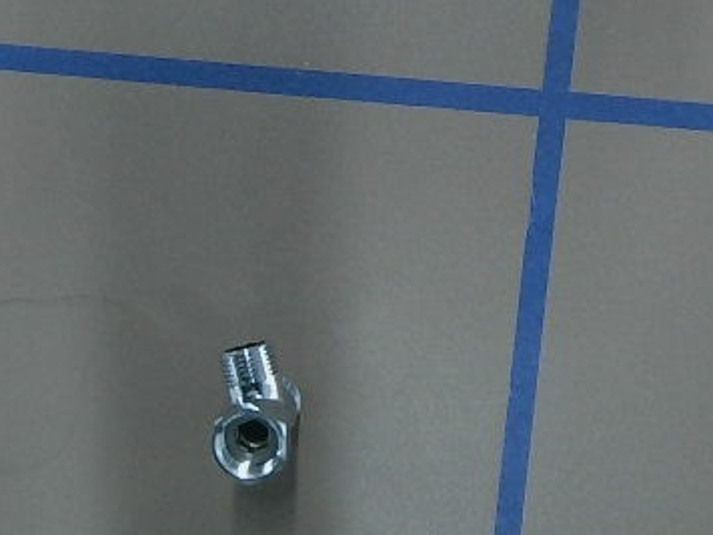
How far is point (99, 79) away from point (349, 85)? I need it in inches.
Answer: 3.8 inches
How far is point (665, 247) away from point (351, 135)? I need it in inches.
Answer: 4.9 inches
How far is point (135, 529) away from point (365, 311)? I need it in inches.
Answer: 5.0 inches
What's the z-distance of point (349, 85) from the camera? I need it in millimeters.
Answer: 345 millimeters
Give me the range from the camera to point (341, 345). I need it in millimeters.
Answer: 355 millimeters
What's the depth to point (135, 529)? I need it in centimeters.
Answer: 36.8 centimeters
